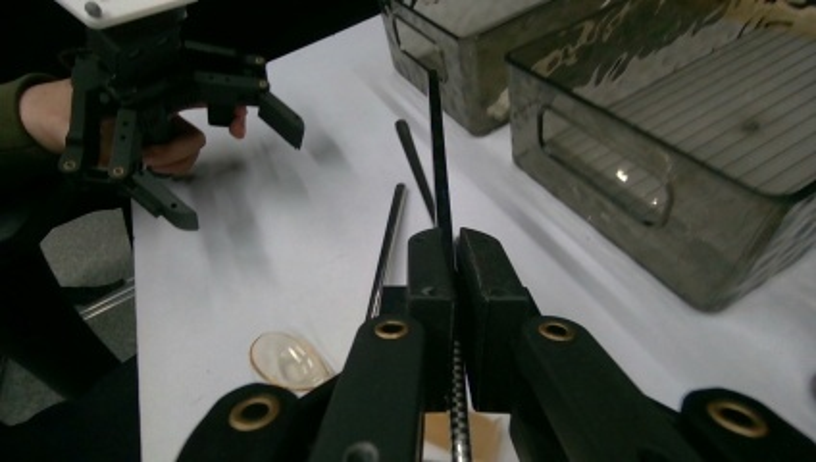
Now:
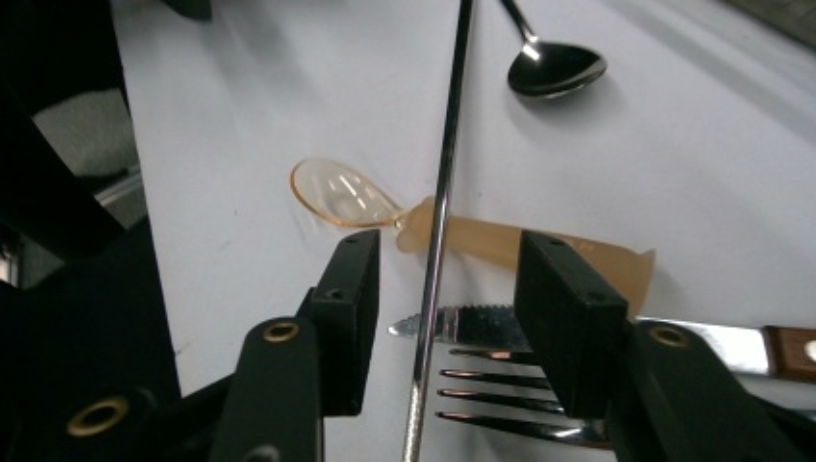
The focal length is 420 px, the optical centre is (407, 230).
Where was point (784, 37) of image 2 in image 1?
[610, 240]
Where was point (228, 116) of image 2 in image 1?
[211, 285]
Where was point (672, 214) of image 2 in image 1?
hidden
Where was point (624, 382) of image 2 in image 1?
on the gripper
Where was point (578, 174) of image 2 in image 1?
hidden
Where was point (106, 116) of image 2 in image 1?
[111, 229]
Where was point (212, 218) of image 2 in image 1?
[189, 377]
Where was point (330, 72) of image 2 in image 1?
[293, 250]
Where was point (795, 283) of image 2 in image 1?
hidden
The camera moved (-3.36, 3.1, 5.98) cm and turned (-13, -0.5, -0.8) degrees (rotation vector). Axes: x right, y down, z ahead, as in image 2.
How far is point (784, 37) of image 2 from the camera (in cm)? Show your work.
Match in image 1: (610, 240)
Lens distortion: small
With the camera's turn undone = (610, 240) rotated by (13, 0.5, 0.8) degrees = (619, 146)
Disparity in x = 619 - 784 = -165 px
Pixels from centre = 619 - 407 = 212 px
Depth = (focal length × move right - pixels from centre × move ahead) / disparity = (420 × (-3.36) - 212 × 5.98) / (-165) = (-1411.2 - 1267.76) / (-165) = -2678.96 / (-165) = 16.2 cm
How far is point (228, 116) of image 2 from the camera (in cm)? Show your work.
Match in image 1: (211, 285)
Lens distortion: small
With the camera's turn undone = (211, 285) rotated by (13, 0.5, 0.8) degrees = (216, 187)
Disparity in y = 187 - 116 = 71 px
Pixels from centre = 187 - 230 = -43 px
Depth = (focal length × move down - pixels from centre × move ahead) / disparity = (420 × 3.1 - (-43) × 5.98) / 71 = (1302 - (-257.14)) / 71 = 1559.14 / 71 = 22.0 cm
